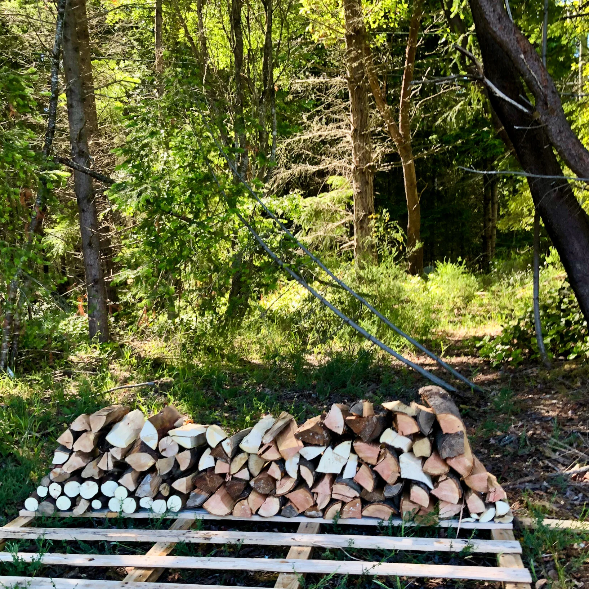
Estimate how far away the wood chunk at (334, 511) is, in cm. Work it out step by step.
Endpoints: (324, 518), (342, 501)
True size ≈ 15.2 cm
Size in pixels = √((342 − 324)² + (518 − 501)²) = 25 px
Focal length ≈ 610 px
Depth = focal length × true size / size in pixels = 610 × 15.2 / 25 = 370.9 cm
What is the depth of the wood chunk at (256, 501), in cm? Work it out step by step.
Endpoints: (262, 494), (252, 514)
True size ≈ 14.0 cm
Size in pixels = √((262 − 252)² + (514 − 494)²) = 22 px
Depth = focal length × true size / size in pixels = 610 × 14.0 / 22 = 388.2 cm
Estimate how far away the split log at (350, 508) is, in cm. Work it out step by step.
Endpoints: (357, 497), (357, 518)
True size ≈ 13.1 cm
Size in pixels = 518 − 497 = 21 px
Depth = focal length × true size / size in pixels = 610 × 13.1 / 21 = 380.5 cm
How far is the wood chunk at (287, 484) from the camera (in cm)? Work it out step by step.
Endpoints: (274, 493), (295, 478)
True size ≈ 16.0 cm
Size in pixels = √((295 − 274)² + (493 − 478)²) = 26 px
Depth = focal length × true size / size in pixels = 610 × 16.0 / 26 = 375.4 cm
